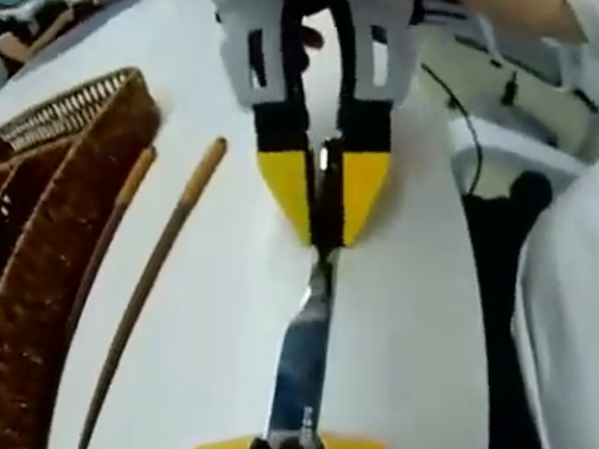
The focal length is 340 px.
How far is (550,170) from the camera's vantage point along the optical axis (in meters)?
0.337

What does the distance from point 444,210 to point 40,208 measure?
21.5 cm

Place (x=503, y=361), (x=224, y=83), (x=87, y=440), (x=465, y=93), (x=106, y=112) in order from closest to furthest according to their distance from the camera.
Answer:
1. (x=87, y=440)
2. (x=106, y=112)
3. (x=503, y=361)
4. (x=224, y=83)
5. (x=465, y=93)

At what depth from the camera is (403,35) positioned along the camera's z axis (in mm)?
120

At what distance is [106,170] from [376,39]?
177mm

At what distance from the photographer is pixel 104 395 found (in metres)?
0.126

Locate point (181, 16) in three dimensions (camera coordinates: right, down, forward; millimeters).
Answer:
(-204, -403, 522)

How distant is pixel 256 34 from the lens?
0.411 feet

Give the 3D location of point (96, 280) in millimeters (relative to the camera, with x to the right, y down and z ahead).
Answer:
(-117, 28, 169)

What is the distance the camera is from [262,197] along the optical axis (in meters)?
0.189

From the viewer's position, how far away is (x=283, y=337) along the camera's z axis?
5.38 inches

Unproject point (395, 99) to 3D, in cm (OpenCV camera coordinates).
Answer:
(4.0, -5.3, 13.1)

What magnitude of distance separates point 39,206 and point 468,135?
406 mm

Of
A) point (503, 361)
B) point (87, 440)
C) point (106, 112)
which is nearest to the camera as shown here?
point (87, 440)

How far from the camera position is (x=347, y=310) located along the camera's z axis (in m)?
0.141

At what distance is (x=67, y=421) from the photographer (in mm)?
118

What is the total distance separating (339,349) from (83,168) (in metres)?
0.178

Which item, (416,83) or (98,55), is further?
(98,55)

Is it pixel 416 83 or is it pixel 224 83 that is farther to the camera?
pixel 224 83

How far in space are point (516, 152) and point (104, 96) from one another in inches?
17.22

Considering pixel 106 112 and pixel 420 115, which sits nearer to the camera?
pixel 106 112

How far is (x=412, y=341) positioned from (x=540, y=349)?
0.471 ft

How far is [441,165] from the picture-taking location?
0.192 m
